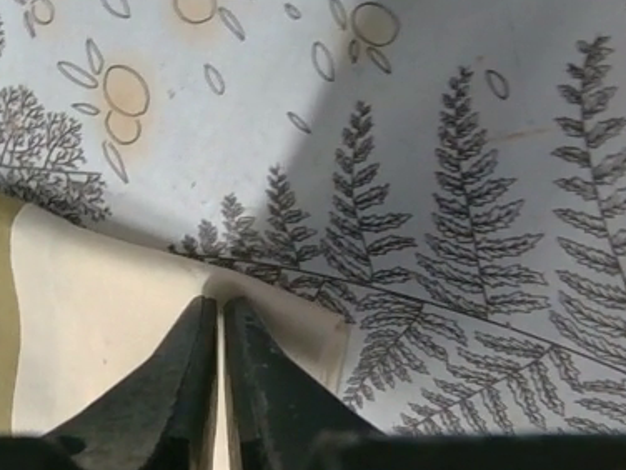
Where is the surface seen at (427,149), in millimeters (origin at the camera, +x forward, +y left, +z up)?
(126, -19, 15)

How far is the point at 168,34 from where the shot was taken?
0.13 m

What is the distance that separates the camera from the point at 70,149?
0.496ft

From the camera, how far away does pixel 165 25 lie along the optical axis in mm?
134

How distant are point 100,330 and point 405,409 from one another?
0.236 ft

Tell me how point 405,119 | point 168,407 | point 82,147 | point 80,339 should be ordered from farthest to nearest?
1. point 80,339
2. point 82,147
3. point 405,119
4. point 168,407

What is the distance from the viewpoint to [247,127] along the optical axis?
0.14m

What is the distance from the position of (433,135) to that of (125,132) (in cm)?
6.2

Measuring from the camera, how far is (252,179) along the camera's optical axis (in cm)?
13.9

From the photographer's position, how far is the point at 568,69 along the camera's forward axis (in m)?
0.12

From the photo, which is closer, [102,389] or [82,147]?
[82,147]

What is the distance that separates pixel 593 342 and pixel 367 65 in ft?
0.20

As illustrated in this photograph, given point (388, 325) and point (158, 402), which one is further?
point (388, 325)

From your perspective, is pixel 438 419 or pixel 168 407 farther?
pixel 438 419

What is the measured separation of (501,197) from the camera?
0.411ft

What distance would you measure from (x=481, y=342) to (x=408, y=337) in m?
0.01

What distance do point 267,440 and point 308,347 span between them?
0.07 meters

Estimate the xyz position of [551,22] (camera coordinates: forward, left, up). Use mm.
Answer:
(113, -36, 32)

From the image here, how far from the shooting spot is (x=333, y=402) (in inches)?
3.60

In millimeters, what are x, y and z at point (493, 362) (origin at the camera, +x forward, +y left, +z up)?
(137, -33, -23)

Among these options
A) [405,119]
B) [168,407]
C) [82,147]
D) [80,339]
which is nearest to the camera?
[168,407]

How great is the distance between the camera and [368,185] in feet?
0.43

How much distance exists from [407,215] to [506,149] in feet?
0.07
